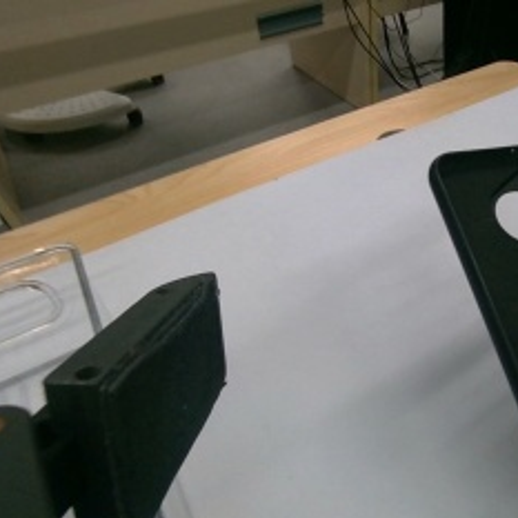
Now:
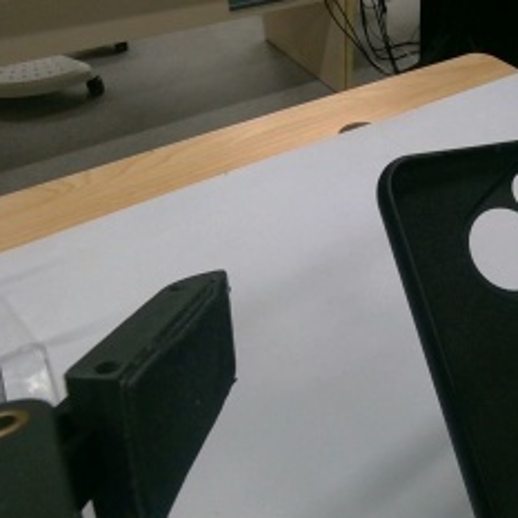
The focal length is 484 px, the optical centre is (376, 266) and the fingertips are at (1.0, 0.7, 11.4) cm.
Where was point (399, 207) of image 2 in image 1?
[445, 185]
